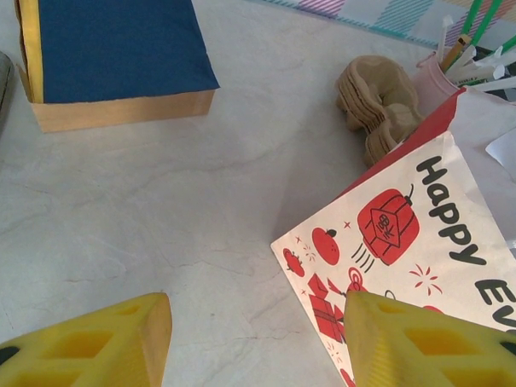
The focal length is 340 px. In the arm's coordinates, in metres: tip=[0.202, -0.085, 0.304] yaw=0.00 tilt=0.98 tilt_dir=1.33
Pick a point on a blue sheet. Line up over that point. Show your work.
Blue sheet: pixel (114, 45)
Spot straight below the gripper: (161, 345)
Error right in the image ≈ -0.105 m
Error up in the image ≈ 0.345 m
Image right, in the arm's axes = (cos(yaw), sin(yaw)) = (cos(0.00), sin(0.00)) = (1.000, 0.000)
Image up, in the arm's axes = (-sin(yaw), cos(yaw)) = (0.000, 1.000)
Move = error right · image right + error up · image up = -0.105 · (1.000, 0.000) + 0.345 · (0.000, 1.000) = (-0.105, 0.345) m
Goal = tip + move = (0.202, -0.085) + (-0.105, 0.345) = (0.097, 0.260) m
Length of the move = √((-0.105)² + 0.345²) = 0.361 m
Lined up before the move (within 0.02 m)? 0.361 ≥ 0.02, so no
